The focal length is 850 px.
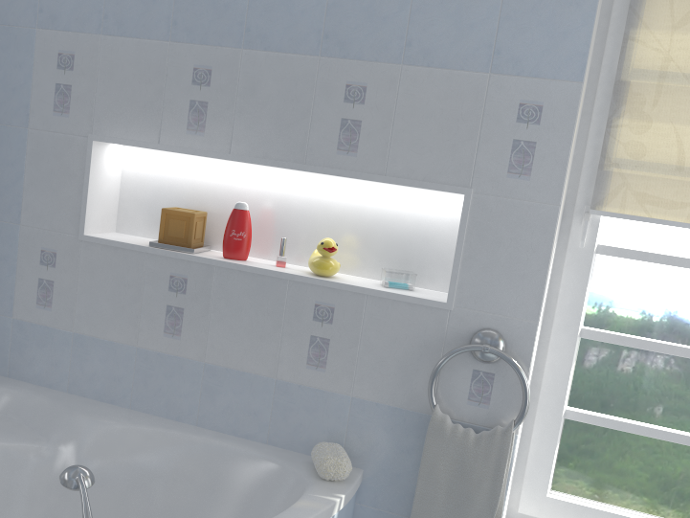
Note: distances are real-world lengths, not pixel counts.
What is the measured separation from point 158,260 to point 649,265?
152 centimetres

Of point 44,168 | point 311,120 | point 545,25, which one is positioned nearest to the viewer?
point 545,25

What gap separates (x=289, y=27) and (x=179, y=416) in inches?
50.9

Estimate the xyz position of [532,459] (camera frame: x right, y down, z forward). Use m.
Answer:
(0.58, 0.62, 2.64)

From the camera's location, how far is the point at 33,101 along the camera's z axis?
2.85 metres

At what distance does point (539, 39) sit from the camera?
237 cm

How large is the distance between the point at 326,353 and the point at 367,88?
81 centimetres

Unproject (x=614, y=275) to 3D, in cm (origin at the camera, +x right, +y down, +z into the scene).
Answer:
(80, 5, 255)

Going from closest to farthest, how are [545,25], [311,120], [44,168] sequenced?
[545,25] → [311,120] → [44,168]

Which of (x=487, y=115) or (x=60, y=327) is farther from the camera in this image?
(x=60, y=327)

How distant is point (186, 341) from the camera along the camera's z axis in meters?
2.75

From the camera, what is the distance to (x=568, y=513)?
8.60ft

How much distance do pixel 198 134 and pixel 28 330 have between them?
0.95 metres

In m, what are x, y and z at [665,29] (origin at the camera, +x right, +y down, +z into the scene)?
(0.89, -0.64, 2.44)

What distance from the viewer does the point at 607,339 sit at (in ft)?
8.43

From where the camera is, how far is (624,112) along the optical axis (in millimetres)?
2488

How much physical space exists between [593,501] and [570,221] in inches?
33.7

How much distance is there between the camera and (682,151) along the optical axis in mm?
2450

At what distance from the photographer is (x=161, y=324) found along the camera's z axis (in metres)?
2.77

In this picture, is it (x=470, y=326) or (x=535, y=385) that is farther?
(x=535, y=385)

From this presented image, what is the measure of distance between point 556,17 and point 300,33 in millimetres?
734

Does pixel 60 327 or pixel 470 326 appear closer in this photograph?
pixel 470 326

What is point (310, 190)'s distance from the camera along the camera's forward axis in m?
2.80
